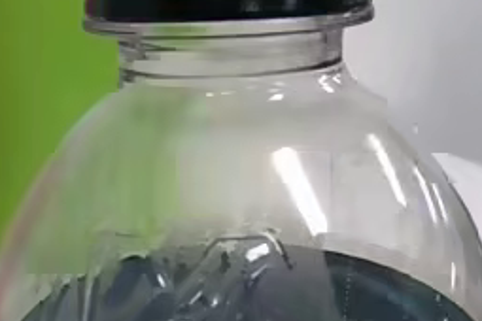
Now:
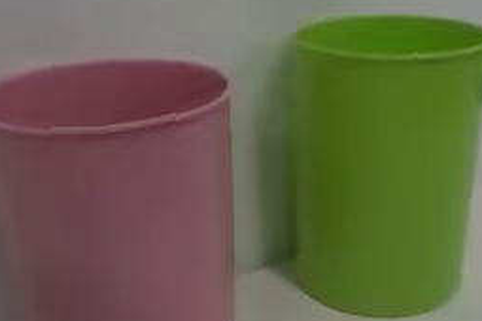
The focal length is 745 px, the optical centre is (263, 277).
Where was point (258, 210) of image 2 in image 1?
out of view
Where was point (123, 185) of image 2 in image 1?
out of view
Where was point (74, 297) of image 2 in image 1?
out of view
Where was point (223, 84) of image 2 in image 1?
out of view
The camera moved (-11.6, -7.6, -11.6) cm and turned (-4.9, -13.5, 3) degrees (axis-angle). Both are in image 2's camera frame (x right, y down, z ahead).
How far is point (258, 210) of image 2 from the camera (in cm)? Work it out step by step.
Same point in image 1: out of view, so can't triangulate
Depth: about 69.1 cm
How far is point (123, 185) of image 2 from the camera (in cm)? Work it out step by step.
Same point in image 1: out of view, so can't triangulate
Depth: about 42.0 cm
